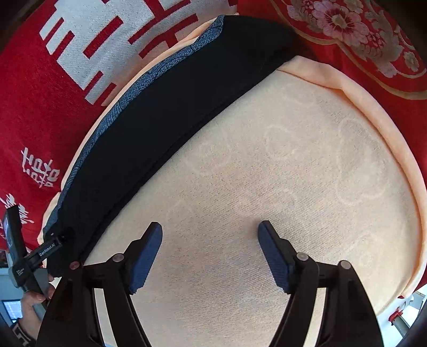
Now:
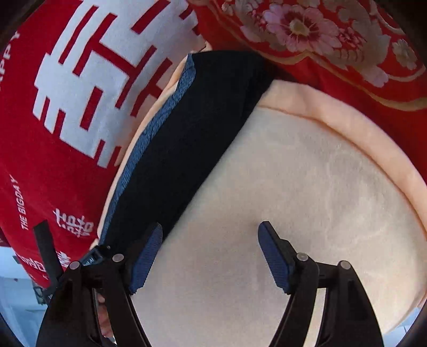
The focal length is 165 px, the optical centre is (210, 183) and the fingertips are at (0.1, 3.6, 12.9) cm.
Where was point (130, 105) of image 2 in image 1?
[143, 44]
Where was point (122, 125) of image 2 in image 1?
[127, 62]
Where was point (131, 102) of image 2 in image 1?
[145, 41]
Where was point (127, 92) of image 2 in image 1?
[146, 30]
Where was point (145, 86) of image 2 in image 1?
[164, 31]
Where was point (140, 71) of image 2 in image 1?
[167, 15]
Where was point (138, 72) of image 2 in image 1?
[165, 15]
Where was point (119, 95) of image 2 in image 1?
[137, 31]
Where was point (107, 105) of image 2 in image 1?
[121, 37]
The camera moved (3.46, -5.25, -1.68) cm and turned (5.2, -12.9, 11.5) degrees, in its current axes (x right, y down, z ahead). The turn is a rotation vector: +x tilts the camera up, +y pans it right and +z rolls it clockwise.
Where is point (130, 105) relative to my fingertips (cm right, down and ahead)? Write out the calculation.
In image 1: (143, 44)
Lens distortion: too large to triangulate
Estimated depth ≈ 25.0 cm
Right of the camera ≈ -14.7 cm
Down from the camera ≈ -14.2 cm
From the fingertips = (right, down, depth) - fingertips = (-14.7, -14.2, 25.0) - (0.1, 3.6, 12.9) = (-14.8, -17.8, 12.1) cm
Between the fingers? no
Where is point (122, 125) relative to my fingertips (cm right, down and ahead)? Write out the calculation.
In image 1: (127, 62)
Lens distortion: too large to triangulate
Estimated depth ≈ 27.1 cm
Right of the camera ≈ -16.9 cm
Down from the camera ≈ -11.2 cm
From the fingertips = (right, down, depth) - fingertips = (-16.9, -11.2, 27.1) - (0.1, 3.6, 12.9) = (-17.0, -14.8, 14.2) cm
Between the fingers? no
